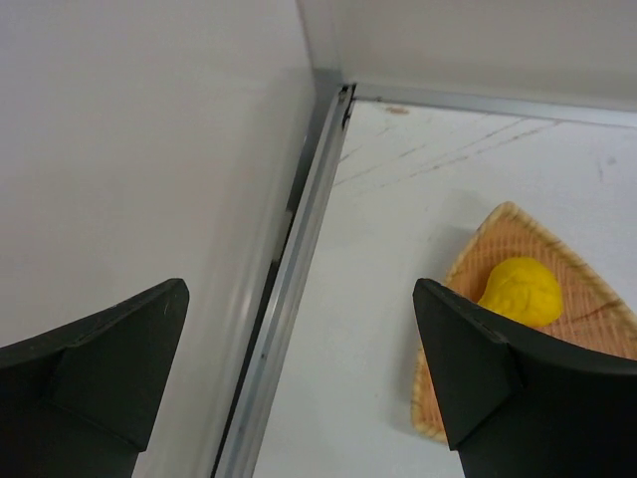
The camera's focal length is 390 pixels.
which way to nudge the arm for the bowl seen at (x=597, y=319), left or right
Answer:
right
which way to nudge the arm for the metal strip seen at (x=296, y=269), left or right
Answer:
left
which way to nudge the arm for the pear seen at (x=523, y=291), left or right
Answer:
right
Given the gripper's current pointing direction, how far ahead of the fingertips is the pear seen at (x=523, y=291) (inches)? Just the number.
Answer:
3.8
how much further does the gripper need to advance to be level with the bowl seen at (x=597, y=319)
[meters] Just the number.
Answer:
0.091
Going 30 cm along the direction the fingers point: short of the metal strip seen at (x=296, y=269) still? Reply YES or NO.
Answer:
NO
